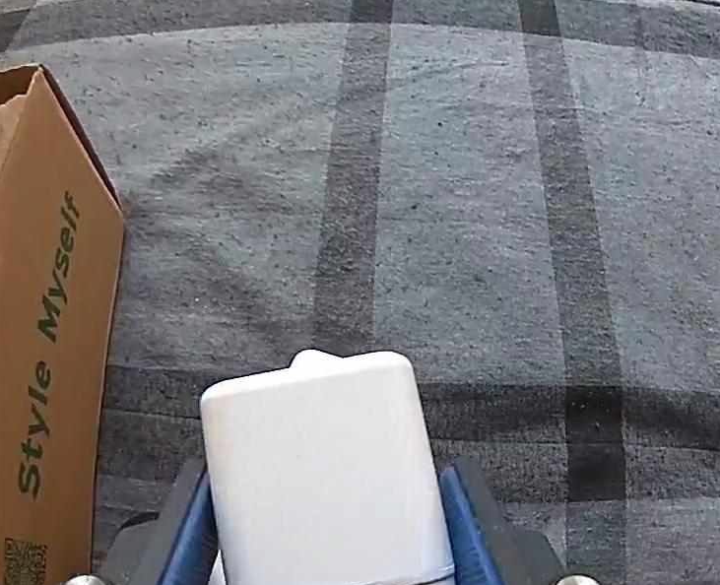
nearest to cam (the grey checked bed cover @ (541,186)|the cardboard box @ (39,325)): cardboard box
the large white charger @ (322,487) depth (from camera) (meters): 0.10
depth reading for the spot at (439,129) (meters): 0.34
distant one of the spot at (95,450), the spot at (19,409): spot at (95,450)
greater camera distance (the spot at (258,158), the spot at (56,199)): spot at (258,158)
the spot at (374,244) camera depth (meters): 0.30
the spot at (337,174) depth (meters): 0.32
